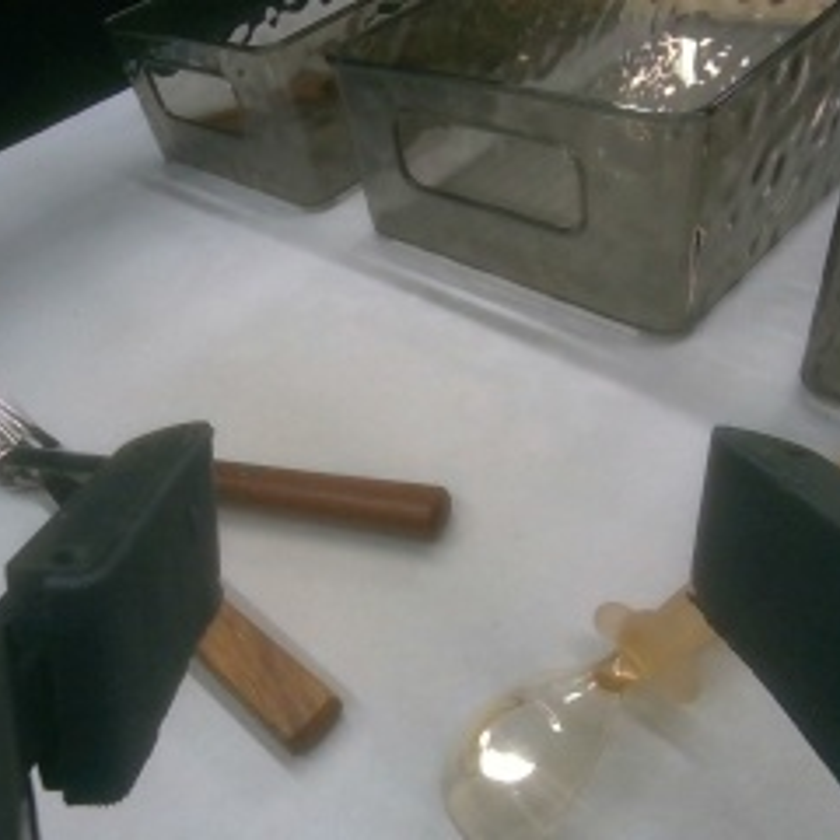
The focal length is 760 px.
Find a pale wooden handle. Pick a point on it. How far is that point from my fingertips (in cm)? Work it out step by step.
Where the fingertips would meet: at (447, 464), depth ~ 11.2 cm
Pale wooden handle: at (271, 684), depth ~ 17.7 cm
Forward = object depth - fingertip depth = 17.7 - 11.2 = 6.5 cm
Right of the fingertips ~ -3.6 cm
Down from the fingertips ~ 5.5 cm
Distance = sqrt(forward**2 + right**2 + down**2) = sqrt(6.5**2 + (-3.6)**2 + 5.5**2) = 9.2 cm
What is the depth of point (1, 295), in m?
0.364
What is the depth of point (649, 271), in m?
0.232
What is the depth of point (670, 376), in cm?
23.7
